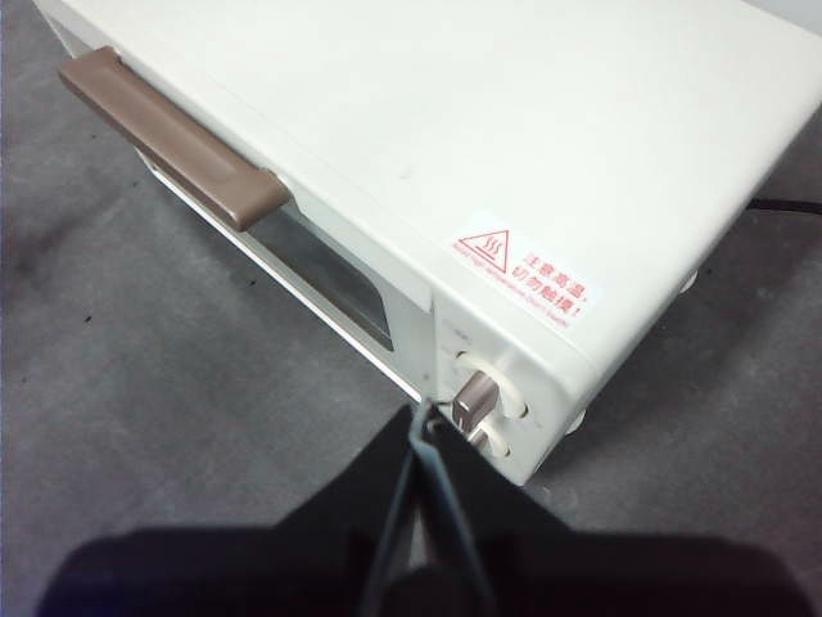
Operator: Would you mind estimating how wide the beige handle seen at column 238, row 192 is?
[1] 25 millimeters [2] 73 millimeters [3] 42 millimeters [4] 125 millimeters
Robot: 1
